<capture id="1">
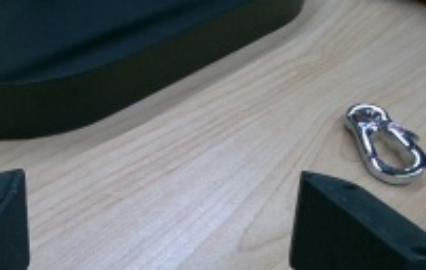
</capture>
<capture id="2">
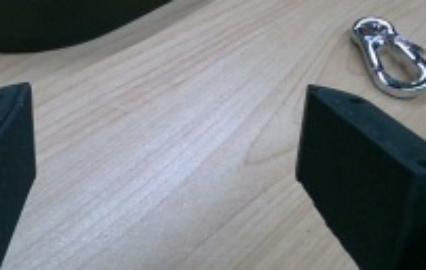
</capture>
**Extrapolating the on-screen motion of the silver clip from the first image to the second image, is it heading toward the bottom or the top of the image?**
the top

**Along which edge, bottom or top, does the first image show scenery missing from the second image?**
top

